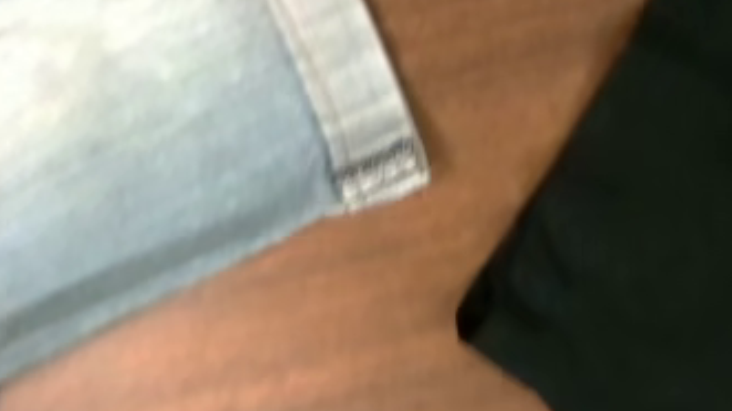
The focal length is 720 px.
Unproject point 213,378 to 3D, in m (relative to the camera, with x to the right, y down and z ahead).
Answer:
(-0.063, 0.073, 0.306)

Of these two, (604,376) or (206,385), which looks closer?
(604,376)

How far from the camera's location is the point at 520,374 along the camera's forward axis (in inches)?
11.37

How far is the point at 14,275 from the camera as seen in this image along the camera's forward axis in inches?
12.13

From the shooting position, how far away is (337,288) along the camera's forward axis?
11.63 inches

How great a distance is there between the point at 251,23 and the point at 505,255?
0.135 meters

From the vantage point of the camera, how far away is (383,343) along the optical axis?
0.297 m

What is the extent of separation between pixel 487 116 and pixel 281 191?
87 mm

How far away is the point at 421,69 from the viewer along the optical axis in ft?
0.919

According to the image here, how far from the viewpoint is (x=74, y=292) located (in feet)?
1.006

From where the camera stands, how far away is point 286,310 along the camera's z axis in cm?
29.9

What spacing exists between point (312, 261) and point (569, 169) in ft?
0.358

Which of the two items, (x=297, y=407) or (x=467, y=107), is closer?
(x=467, y=107)

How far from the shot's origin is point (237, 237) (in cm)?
29.6

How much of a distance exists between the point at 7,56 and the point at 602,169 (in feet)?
0.785

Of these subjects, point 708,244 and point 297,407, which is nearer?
point 708,244

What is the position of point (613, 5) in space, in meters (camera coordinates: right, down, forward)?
(0.096, -0.077, 0.270)

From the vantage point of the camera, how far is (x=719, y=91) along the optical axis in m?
0.265

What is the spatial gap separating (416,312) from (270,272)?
62 millimetres

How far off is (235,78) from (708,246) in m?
0.198

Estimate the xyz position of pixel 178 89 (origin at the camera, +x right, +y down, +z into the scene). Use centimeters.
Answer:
(-7.3, -4.6, 29.1)
